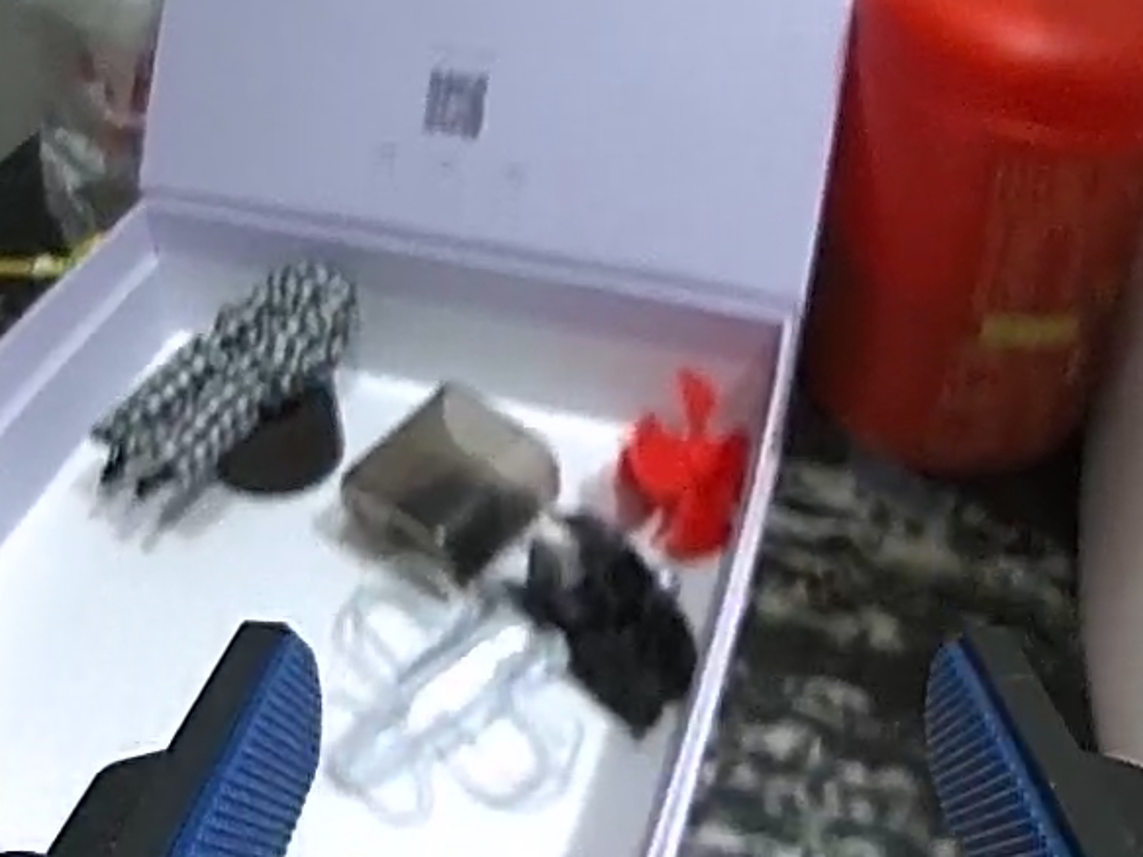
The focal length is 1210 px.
Q: Which way do you tap the black clip located at [612, 624], left or right in this view, to open the gap between it and the black-and-white checked hair clip located at [230, 373]?
A: right
Q: After swapping the positions of the red canister and the black-and-white checked hair clip located at [230, 373] in an editor, which side of the red canister is the black-and-white checked hair clip located at [230, 373] on, left or right?
A: right
Q: Which way should the red canister slide to reach the nearer side edge of the photo, left or right?
A: right
